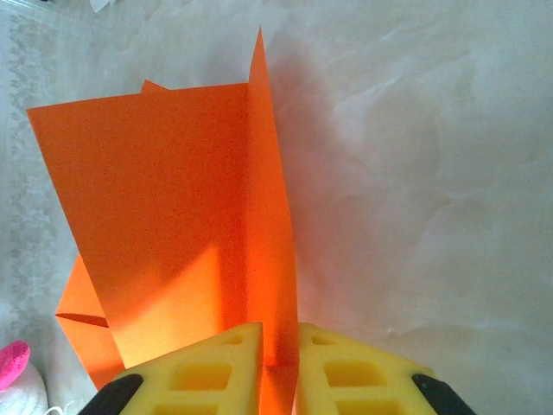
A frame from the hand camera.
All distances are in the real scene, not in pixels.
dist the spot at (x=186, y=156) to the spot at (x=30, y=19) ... 0.41 m
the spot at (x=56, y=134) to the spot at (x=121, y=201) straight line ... 0.02 m
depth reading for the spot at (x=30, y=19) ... 0.37 m
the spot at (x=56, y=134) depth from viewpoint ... 0.09 m
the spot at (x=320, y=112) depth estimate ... 0.11 m
